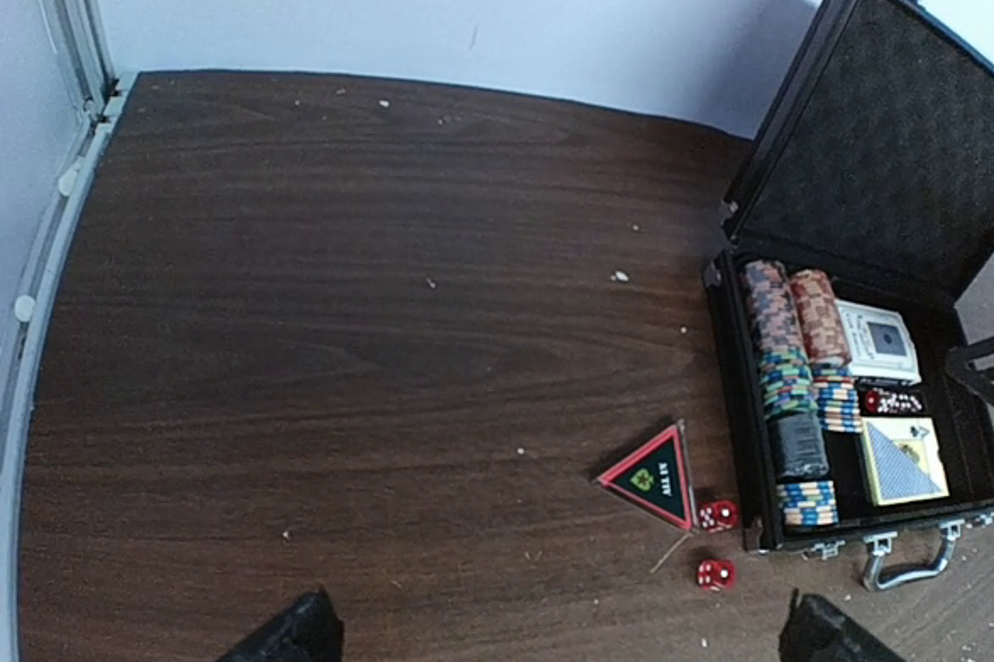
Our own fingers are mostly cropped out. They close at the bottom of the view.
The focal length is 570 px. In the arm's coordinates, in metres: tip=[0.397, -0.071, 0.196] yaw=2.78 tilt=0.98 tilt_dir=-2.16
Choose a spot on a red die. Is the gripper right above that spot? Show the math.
Red die: at (717, 574)
Where the gripper would land: (439, 631)
Gap right in the image: about 0.150 m
Gap up in the image: about 0.032 m
Image right, in the arm's axes = (cos(yaw), sin(yaw)) = (cos(2.78), sin(2.78)) = (-0.935, 0.354)
Image up, in the arm's axes = (-sin(yaw), cos(yaw)) = (-0.354, -0.935)
Move = gap right * image right + gap up * image up = 0.150 * (-0.935, 0.354) + 0.032 * (-0.354, -0.935) = (-0.152, 0.023) m
New position = tip + move = (0.397, -0.071) + (-0.152, 0.023) = (0.245, -0.048) m
Distance to move = sqrt((-0.152)^2 + 0.023^2) = 0.154 m
Lined up (within 0.02 m)? 0.154 >= 0.02, so no
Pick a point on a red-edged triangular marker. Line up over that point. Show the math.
Red-edged triangular marker: at (649, 478)
Where the gripper would land: (439, 631)
Gap right in the image: about 0.112 m
Gap up in the image: about 0.088 m
Image right, in the arm's axes = (cos(yaw), sin(yaw)) = (cos(2.78), sin(2.78)) = (-0.935, 0.354)
Image up, in the arm's axes = (-sin(yaw), cos(yaw)) = (-0.354, -0.935)
Move = gap right * image right + gap up * image up = 0.112 * (-0.935, 0.354) + 0.088 * (-0.354, -0.935) = (-0.136, -0.043) m
New position = tip + move = (0.397, -0.071) + (-0.136, -0.043) = (0.261, -0.114) m
Distance to move = sqrt((-0.136)^2 + (-0.043)^2) = 0.143 m
Already lined up (within 0.02 m)? 0.143 >= 0.02, so no
